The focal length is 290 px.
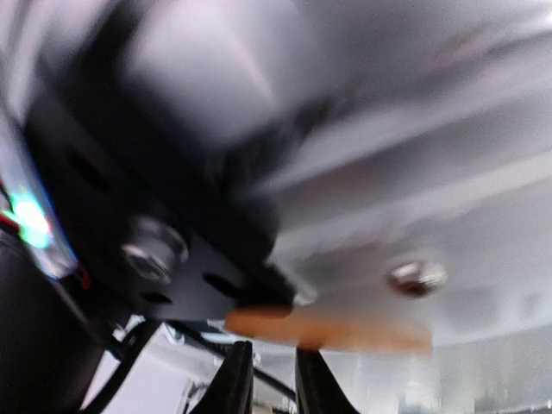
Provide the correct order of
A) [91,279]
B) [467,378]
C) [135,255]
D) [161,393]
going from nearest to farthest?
1. [135,255]
2. [91,279]
3. [467,378]
4. [161,393]

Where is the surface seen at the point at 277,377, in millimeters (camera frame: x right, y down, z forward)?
(2, 102, 151)

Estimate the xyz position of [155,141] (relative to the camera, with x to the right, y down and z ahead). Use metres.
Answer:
(-0.020, -0.010, 0.046)

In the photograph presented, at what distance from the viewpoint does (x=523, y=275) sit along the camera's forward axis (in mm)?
45

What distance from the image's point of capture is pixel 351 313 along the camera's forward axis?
7.3cm

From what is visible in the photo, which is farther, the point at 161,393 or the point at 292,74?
the point at 161,393

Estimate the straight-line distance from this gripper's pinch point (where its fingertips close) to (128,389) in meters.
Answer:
0.31

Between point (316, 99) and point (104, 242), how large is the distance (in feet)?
0.18

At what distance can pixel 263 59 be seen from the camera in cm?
3.4

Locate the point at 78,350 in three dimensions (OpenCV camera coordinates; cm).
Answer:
(-7.0, 5.3, 8.0)

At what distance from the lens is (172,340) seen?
14.9cm

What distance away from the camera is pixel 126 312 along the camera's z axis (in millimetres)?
100

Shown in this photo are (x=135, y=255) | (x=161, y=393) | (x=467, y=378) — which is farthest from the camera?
(x=161, y=393)

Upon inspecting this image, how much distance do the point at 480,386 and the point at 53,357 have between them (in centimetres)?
21.3

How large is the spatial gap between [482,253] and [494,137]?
24 mm

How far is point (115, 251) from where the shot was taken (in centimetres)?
6.3

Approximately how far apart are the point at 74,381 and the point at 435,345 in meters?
0.13

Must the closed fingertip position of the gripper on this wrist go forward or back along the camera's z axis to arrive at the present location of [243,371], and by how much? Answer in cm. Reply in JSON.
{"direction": "back", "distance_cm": 2.2}

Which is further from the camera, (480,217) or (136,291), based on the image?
(136,291)

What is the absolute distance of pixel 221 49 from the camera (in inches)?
1.32

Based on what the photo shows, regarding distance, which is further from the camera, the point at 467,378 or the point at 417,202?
the point at 467,378

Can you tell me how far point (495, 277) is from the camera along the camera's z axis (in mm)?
48

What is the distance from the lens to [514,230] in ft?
0.13

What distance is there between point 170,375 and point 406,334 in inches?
14.08

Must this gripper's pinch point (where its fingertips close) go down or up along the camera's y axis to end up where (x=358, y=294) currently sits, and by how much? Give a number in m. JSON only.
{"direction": "up", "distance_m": 0.030}

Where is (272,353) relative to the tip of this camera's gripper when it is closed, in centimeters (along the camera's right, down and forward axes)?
(-0.1, 1.6, 2.7)

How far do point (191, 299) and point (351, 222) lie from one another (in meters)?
0.04
